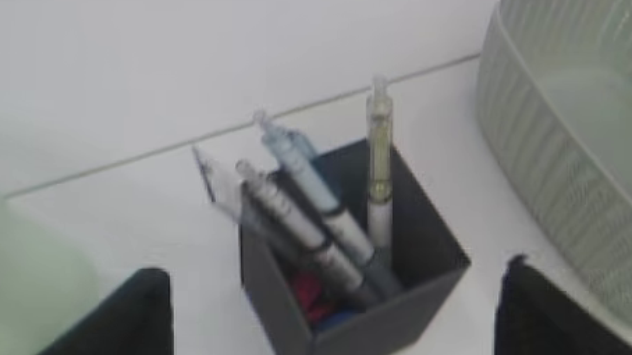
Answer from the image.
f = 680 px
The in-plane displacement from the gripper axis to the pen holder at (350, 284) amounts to 10 millimeters right and 105 millimeters down.
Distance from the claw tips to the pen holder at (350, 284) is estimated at 198 millimeters.
